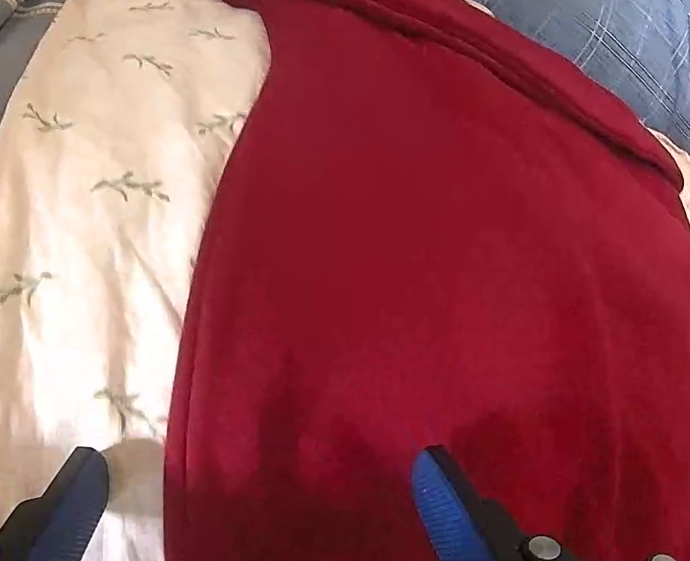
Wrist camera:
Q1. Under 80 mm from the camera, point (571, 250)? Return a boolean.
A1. false

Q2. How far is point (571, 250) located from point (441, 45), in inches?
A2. Estimated: 6.2 in.

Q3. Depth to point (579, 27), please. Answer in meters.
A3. About 0.471 m from the camera.

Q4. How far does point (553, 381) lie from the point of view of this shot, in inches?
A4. About 6.2 in from the camera.

